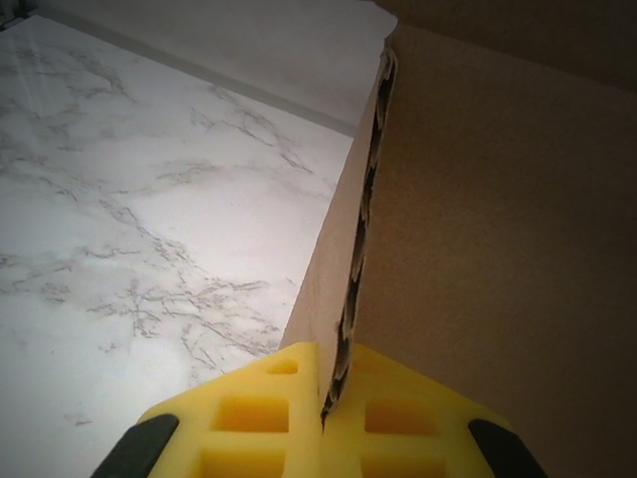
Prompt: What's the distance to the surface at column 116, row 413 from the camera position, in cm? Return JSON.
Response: {"answer_cm": 21.6}

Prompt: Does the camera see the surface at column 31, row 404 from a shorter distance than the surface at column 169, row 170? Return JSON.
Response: {"answer": true}

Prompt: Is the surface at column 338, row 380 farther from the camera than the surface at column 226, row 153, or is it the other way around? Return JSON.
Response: {"answer": "surface at column 226, row 153"}

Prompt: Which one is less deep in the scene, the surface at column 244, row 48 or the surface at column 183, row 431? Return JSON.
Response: {"answer": "surface at column 183, row 431"}

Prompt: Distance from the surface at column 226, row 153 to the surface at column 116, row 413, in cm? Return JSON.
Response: {"answer_cm": 19.6}

